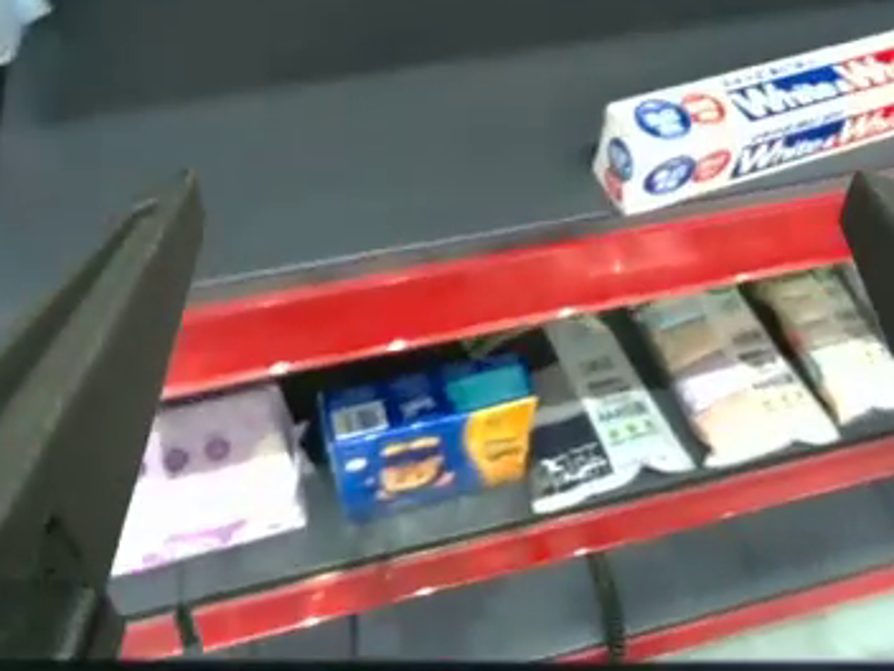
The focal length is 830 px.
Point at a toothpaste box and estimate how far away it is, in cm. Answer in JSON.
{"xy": [730, 128], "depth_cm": 38.3}
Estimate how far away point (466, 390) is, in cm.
63.8
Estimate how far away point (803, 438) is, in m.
0.77
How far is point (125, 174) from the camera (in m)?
0.40
